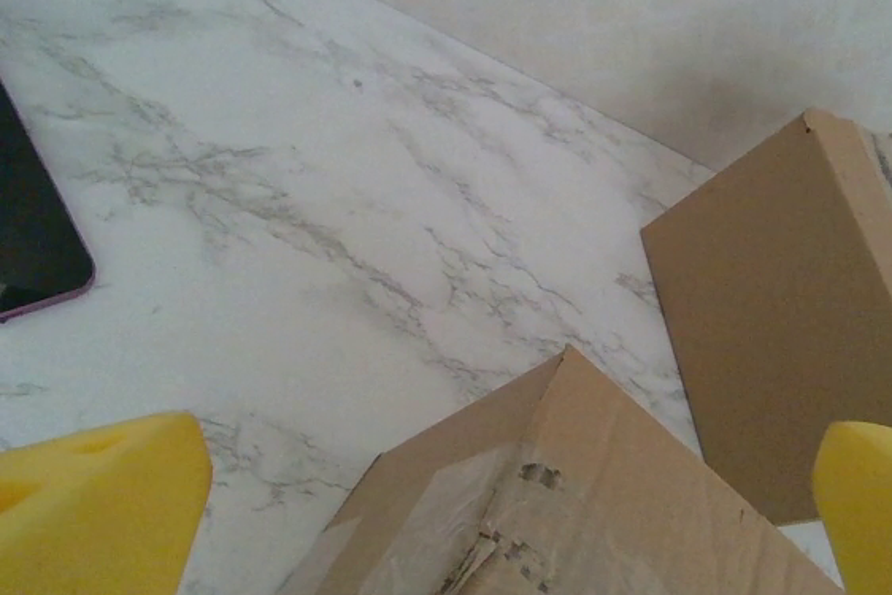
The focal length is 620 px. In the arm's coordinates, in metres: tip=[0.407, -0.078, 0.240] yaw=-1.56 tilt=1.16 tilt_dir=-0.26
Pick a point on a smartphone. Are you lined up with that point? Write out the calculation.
Smartphone: pixel (48, 267)
Spot straight below the gripper: (230, 572)
Offset right in the image ≈ -0.106 m
Offset up in the image ≈ 0.112 m
Image right, in the arm's axes = (cos(yaw), sin(yaw)) = (cos(-1.56), sin(-1.56)) = (0.011, -1.000)
Image up, in the arm's axes = (-sin(yaw), cos(yaw)) = (1.000, 0.011)
Move = offset right × image right + offset up × image up = -0.106 × (0.011, -1.000) + 0.112 × (1.000, 0.011) = (0.111, 0.107) m
New position = tip + move = (0.407, -0.078) + (0.111, 0.107) = (0.518, 0.029) m
Length of the move = √(0.111² + 0.107²) = 0.154 m
Lined up (within 0.02 m)? 0.154 ≥ 0.02, so no
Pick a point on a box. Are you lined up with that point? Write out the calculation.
Box: pixel (827, 295)
Spot straight below the gripper: (230, 572)
Offset right in the image ≈ 0.271 m
Offset up in the image ≈ 0.151 m
Image right, in the arm's axes = (cos(yaw), sin(yaw)) = (cos(-1.56), sin(-1.56)) = (0.011, -1.000)
Image up, in the arm's axes = (-sin(yaw), cos(yaw)) = (1.000, 0.011)
Move = offset right × image right + offset up × image up = 0.271 × (0.011, -1.000) + 0.151 × (1.000, 0.011) = (0.154, -0.269) m
New position = tip + move = (0.407, -0.078) + (0.154, -0.269) = (0.561, -0.347) m
Length of the move = √(0.154² + (-0.269)²) = 0.310 m
Lined up (within 0.02 m)? 0.310 ≥ 0.02, so no
